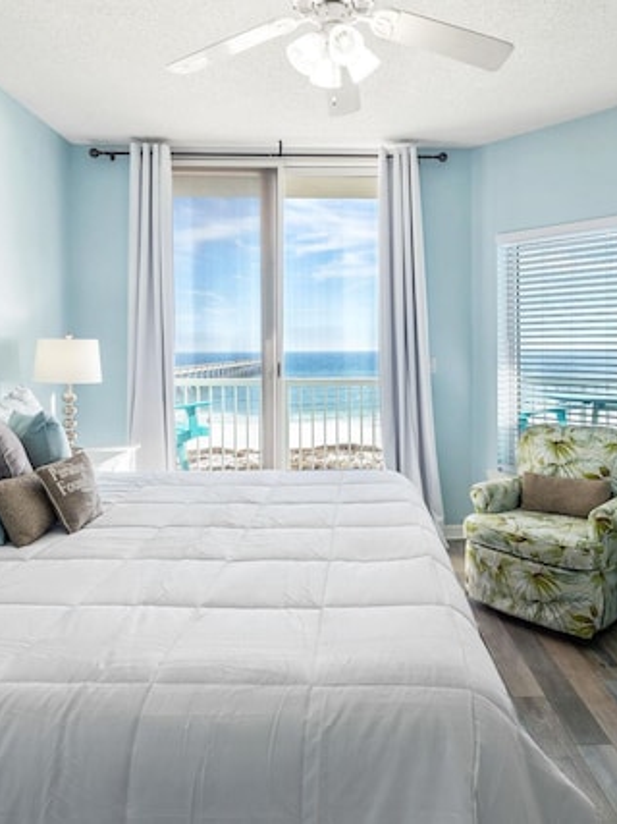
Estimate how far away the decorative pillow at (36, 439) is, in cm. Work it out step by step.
Endpoints: (17, 412), (46, 465)
Actual size ≈ 22.7 cm
Size in pixels = √((46 - 17)² + (465 - 412)²) = 60 px
Focal length ≈ 620 px
Distance = focal length · actual size / size in pixels = 620 · 22.7 / 60 = 234.6 cm
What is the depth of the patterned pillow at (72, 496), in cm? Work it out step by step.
Endpoints: (52, 462), (84, 527)
Actual size ≈ 24.4 cm
Size in pixels = √((84 - 52)² + (527 - 462)²) = 72 px
Distance = focal length · actual size / size in pixels = 620 · 24.4 / 72 = 210.1 cm
